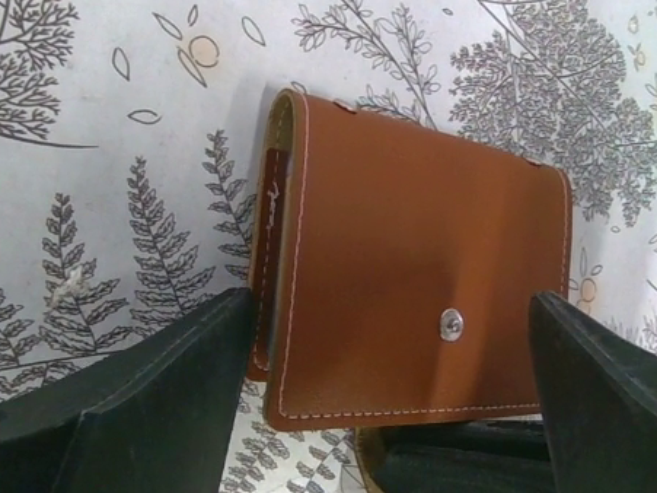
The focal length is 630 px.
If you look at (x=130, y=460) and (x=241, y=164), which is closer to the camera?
(x=130, y=460)

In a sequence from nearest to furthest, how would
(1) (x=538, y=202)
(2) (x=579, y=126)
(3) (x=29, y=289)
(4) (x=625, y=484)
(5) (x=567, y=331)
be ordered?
(4) (x=625, y=484) < (5) (x=567, y=331) < (3) (x=29, y=289) < (1) (x=538, y=202) < (2) (x=579, y=126)

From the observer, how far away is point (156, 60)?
146mm

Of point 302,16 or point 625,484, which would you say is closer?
point 625,484

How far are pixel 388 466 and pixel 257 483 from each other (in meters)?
0.034

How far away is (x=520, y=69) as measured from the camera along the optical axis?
205mm

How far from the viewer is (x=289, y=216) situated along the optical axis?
14.3 centimetres

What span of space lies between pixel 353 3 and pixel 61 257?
0.323 feet

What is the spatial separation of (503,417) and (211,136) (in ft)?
0.363

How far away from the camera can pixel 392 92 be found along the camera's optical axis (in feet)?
0.587

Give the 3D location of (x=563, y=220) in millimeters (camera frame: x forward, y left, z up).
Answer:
(190, -74, 8)

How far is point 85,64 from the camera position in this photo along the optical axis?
0.138 m

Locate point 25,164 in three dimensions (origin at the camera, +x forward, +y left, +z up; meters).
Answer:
(0.134, 0.061, 0.017)

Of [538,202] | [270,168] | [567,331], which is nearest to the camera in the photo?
[567,331]

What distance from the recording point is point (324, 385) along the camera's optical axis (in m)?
0.148

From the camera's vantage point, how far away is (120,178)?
0.470 feet

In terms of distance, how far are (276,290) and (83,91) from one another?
59 mm

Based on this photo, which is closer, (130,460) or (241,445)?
(130,460)

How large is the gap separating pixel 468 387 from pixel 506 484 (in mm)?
29

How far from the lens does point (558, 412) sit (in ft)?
0.395

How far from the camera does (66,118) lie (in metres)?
0.137

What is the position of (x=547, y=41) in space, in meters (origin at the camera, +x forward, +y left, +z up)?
(0.212, -0.077, 0.072)

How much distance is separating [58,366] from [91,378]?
49mm
